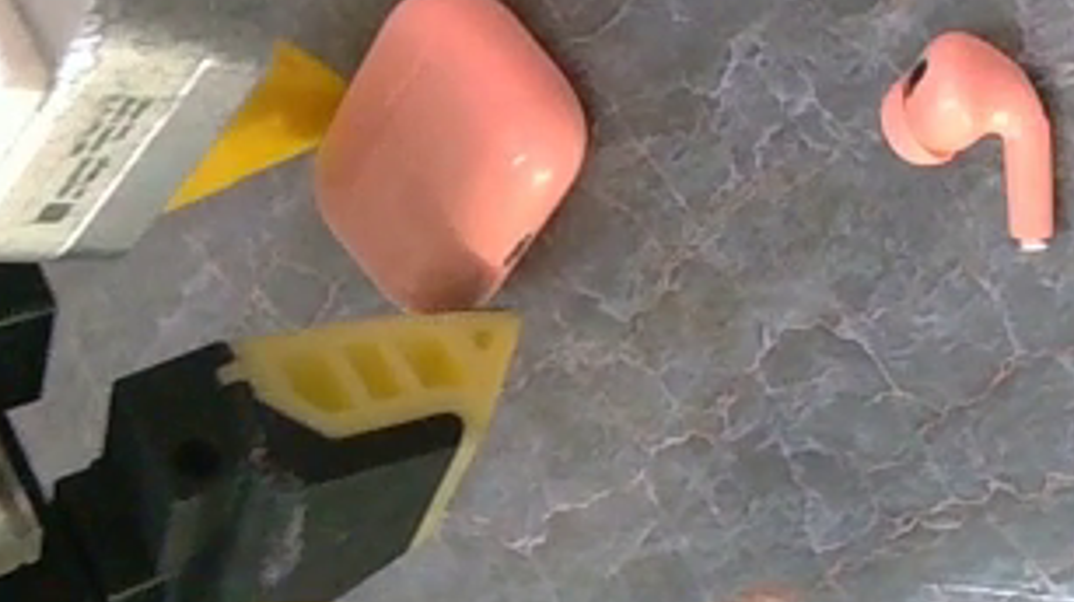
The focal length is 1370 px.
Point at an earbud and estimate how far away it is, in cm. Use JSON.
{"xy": [967, 96], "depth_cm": 18.5}
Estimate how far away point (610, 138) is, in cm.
23.9
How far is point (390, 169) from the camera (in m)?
0.245
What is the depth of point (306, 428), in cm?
18.9
